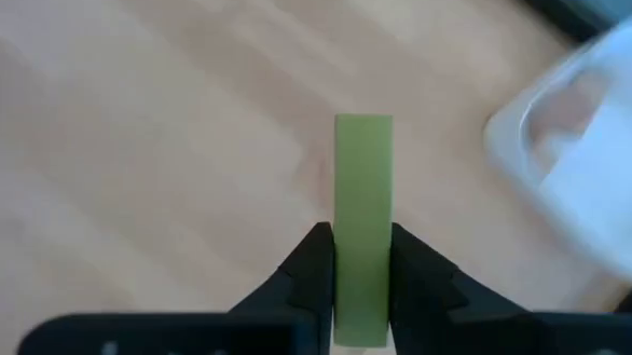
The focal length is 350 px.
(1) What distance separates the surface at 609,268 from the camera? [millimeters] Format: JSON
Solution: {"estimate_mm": 325}
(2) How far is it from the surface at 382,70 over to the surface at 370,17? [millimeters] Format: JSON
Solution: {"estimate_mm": 52}
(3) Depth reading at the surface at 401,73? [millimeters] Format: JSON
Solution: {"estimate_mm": 339}
